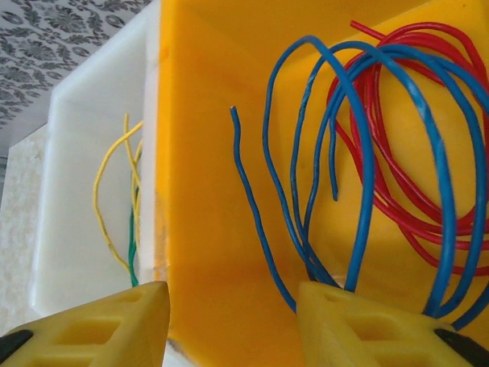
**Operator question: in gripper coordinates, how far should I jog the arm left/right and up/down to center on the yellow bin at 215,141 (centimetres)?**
0.7 centimetres left and 2.8 centimetres up.

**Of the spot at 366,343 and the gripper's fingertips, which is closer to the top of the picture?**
The gripper's fingertips.

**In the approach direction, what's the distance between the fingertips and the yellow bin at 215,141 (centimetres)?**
5.7 centimetres.

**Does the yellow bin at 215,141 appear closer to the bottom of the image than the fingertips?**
No.

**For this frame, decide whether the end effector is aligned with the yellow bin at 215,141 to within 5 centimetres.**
Yes.

